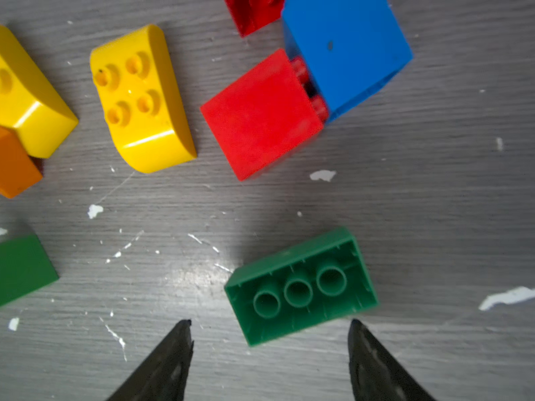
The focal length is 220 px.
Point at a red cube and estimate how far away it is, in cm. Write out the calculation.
Pixel: (262, 114)
Endpoints: (218, 142), (303, 87)
Span in pixels = √((303 − 218)² + (142 − 87)²) = 101 px
Real span ≈ 3.7 cm
Depth = focal length × real span ÷ span in pixels = 220 × 3.7 ÷ 101 = 8.1 cm
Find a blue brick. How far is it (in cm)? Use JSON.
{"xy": [346, 52], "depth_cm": 7.8}
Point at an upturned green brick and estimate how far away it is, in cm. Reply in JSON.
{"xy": [300, 286], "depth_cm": 10.9}
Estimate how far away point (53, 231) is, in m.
0.142
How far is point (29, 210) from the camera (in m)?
0.143
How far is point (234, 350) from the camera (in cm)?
13.7
